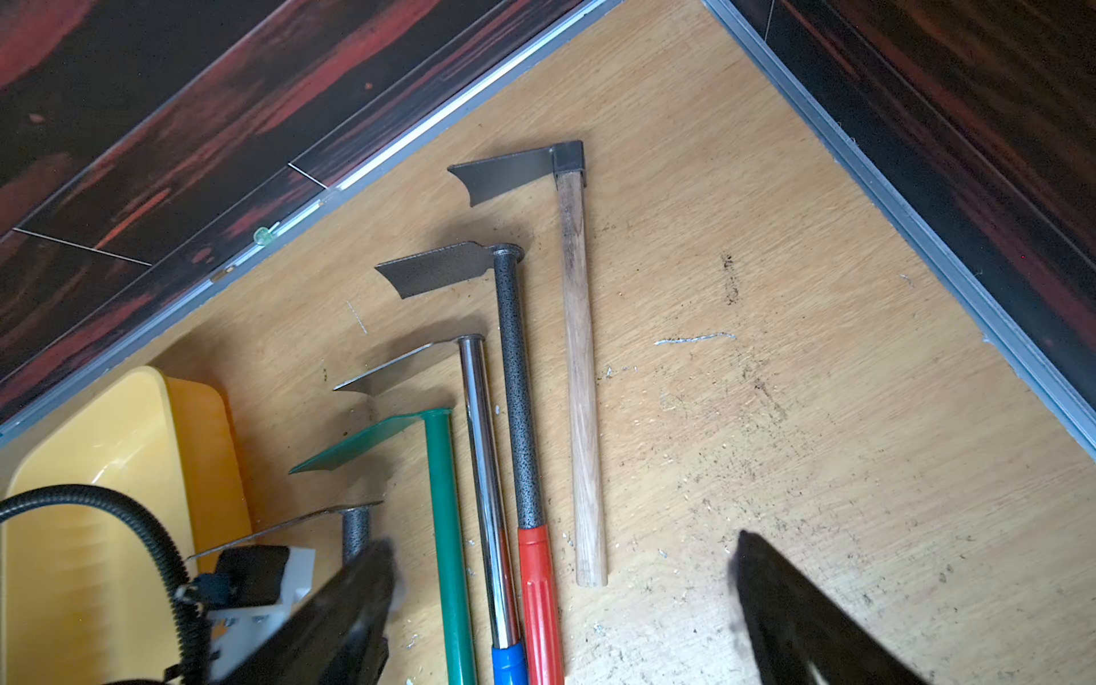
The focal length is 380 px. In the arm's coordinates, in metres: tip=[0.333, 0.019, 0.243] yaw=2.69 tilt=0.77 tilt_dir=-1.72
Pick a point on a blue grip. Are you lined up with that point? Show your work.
Blue grip: at (508, 660)
Going straight down, the gripper lands at: (638, 482)
Gap right in the picture ≈ -0.103 m
Gap up in the picture ≈ -0.124 m
Picture right, in the arm's axes = (cos(yaw), sin(yaw)) = (cos(2.69), sin(2.69)) = (-0.900, 0.436)
Picture up, in the arm's axes = (-sin(yaw), cos(yaw)) = (-0.436, -0.900)
Move = gap right × picture right + gap up × picture up = -0.103 × (-0.900, 0.436) + (-0.124) × (-0.436, -0.900) = (0.147, 0.067) m
Target = tip + move = (0.333, 0.019) + (0.147, 0.067) = (0.480, 0.086) m
Distance to move = √(0.147² + 0.067²) = 0.162 m
Lined up (within 0.02 m)? 0.162 ≥ 0.02, so no
